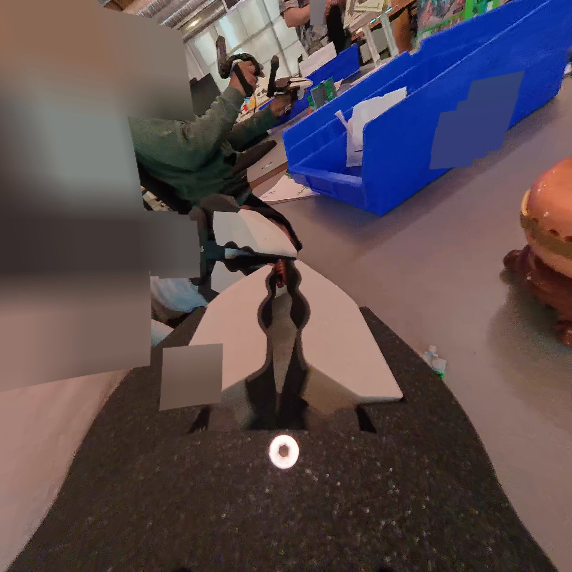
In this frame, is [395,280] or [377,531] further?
[395,280]

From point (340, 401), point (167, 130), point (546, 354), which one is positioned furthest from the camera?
point (167, 130)

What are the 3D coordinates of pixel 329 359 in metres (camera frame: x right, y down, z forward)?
(0.013, 0.022, 0.073)

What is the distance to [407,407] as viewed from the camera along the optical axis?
0.201 ft

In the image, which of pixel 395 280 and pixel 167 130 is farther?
pixel 167 130

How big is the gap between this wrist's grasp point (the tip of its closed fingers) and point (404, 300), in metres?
0.111

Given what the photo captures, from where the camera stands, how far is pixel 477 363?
14.2 cm

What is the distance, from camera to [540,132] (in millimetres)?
260

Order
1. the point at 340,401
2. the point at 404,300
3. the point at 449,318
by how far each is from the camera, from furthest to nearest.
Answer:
the point at 404,300, the point at 449,318, the point at 340,401

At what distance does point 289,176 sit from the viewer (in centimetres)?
54.1

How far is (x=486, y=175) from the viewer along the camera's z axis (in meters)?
0.251

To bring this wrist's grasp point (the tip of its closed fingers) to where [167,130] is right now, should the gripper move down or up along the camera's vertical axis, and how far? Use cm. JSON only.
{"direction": "up", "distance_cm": 49.3}

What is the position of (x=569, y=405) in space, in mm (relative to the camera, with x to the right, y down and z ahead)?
(134, 57, 114)

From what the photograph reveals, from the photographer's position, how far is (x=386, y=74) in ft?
1.281

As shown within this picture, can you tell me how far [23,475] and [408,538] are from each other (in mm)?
279

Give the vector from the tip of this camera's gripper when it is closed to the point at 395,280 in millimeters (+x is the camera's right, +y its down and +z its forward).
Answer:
(98, 5, 68)

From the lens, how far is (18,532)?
0.545ft

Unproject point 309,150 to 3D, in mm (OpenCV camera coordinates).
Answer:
(40, -226, 400)

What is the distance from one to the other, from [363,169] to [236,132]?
0.982 metres

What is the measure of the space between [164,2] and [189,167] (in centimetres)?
540.8

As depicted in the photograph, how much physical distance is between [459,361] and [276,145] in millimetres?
859

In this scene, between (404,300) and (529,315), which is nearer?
(529,315)

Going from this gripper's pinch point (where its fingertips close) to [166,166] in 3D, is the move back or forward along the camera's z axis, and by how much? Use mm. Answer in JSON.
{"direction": "forward", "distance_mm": 702}

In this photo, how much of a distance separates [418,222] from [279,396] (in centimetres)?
21.7

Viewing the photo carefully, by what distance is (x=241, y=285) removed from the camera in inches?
4.19

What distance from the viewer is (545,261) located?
4.84 inches

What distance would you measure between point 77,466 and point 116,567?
2.3 cm
